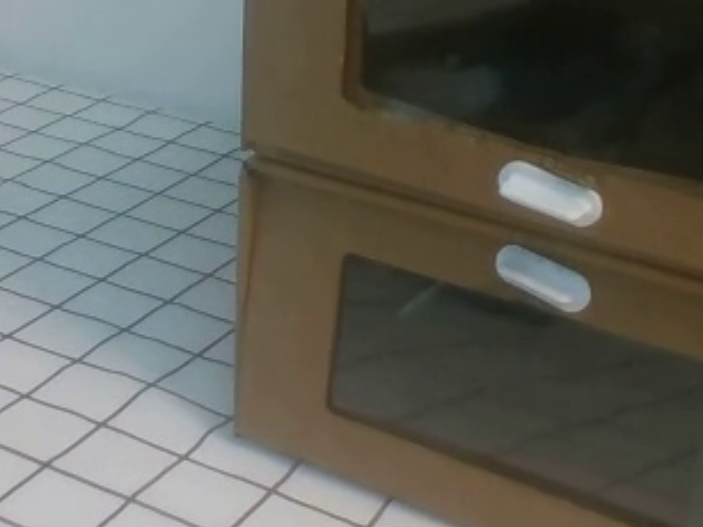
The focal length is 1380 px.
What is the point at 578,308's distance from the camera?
52.2cm

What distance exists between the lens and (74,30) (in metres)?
1.071

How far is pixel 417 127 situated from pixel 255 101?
2.97 inches

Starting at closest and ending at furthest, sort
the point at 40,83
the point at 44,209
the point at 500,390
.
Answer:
the point at 500,390 → the point at 44,209 → the point at 40,83

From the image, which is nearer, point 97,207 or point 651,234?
point 651,234

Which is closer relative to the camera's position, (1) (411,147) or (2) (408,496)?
(1) (411,147)

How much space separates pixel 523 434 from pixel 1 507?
22.2 cm

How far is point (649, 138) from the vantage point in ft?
1.563

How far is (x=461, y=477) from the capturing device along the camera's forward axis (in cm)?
58.0

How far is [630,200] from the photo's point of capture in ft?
1.594

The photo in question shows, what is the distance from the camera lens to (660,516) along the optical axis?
0.539m

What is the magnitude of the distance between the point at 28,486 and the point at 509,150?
0.860ft

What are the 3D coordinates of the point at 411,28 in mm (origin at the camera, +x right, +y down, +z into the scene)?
(22, -87, 508)

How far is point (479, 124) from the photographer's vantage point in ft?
1.672

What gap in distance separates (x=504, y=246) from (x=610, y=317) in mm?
46

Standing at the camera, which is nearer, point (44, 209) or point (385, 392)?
point (385, 392)

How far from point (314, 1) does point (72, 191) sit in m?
0.411

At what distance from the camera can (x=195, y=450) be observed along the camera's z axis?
2.082 feet

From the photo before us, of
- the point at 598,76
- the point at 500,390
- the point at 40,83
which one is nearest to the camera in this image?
the point at 598,76

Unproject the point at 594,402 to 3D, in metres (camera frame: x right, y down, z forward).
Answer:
(0.092, 0.052, 0.536)

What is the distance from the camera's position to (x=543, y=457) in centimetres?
55.8

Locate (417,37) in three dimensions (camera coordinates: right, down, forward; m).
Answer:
(0.025, -0.083, 0.508)

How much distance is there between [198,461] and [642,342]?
0.710ft
